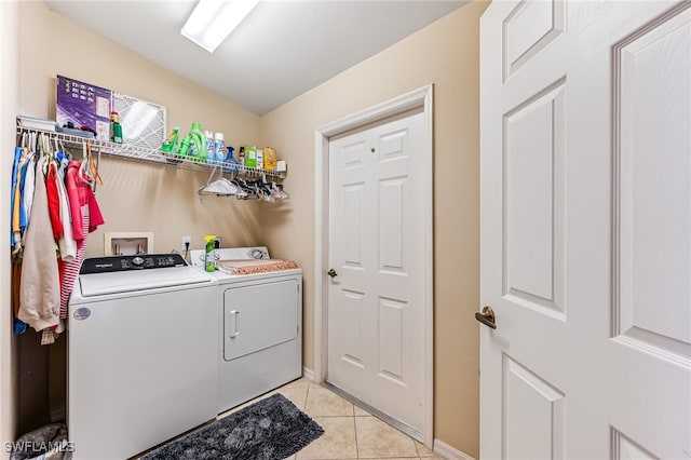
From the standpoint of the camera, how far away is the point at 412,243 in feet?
5.63

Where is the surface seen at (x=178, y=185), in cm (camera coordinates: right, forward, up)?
(-140, 224, 38)

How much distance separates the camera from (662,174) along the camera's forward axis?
0.50 metres

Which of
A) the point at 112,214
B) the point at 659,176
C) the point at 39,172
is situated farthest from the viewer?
the point at 112,214

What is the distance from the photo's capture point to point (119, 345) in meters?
1.42

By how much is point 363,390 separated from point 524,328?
4.99ft

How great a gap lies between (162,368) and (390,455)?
1.39m

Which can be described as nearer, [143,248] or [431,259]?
[431,259]

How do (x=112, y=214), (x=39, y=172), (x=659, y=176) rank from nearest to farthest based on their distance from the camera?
(x=659, y=176)
(x=39, y=172)
(x=112, y=214)

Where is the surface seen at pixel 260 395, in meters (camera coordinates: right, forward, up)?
(-0.64, 2.02, -1.25)

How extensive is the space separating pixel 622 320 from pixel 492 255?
0.42m

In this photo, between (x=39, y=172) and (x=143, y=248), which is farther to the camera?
(x=143, y=248)

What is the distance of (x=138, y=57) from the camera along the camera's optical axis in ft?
6.66

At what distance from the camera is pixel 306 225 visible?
2305 mm

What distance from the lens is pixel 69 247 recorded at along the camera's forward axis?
1372 mm

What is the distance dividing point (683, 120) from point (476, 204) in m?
0.93

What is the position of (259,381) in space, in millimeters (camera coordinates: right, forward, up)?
(-644, 2010, -1138)

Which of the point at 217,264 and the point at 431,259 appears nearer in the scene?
the point at 431,259

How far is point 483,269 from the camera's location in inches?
40.2

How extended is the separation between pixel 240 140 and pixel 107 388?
2087 mm

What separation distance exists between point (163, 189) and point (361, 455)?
2.33 metres

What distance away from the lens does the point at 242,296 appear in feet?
6.29

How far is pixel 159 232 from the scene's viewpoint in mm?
2131
